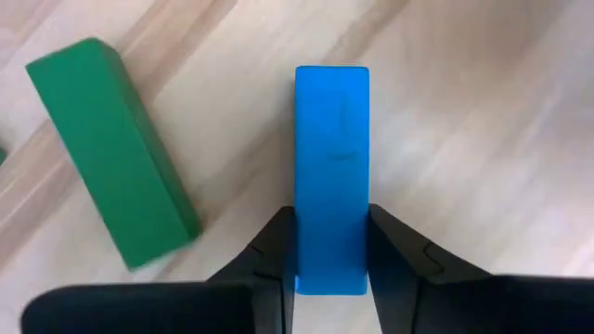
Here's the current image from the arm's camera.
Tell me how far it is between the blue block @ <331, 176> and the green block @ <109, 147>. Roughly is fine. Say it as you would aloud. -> Seven centimetres.
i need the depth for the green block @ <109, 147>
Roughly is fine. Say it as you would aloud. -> Nine centimetres.
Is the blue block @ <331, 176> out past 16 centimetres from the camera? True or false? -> False.
